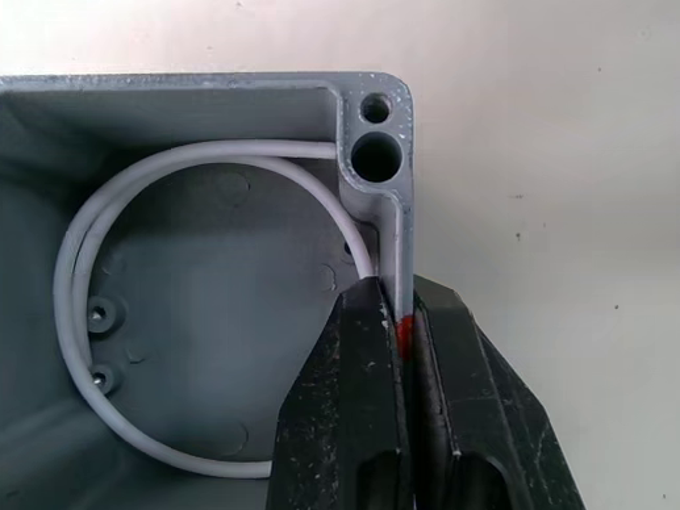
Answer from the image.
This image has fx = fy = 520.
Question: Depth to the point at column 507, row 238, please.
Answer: Approx. 11.7 cm

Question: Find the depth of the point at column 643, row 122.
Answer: Approx. 12.0 cm

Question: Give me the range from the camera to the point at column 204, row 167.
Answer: Approx. 10.9 cm

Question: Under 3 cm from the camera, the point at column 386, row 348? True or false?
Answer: False

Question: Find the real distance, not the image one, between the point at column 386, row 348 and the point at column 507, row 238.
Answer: Approx. 5.8 cm

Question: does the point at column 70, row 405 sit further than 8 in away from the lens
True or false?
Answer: False

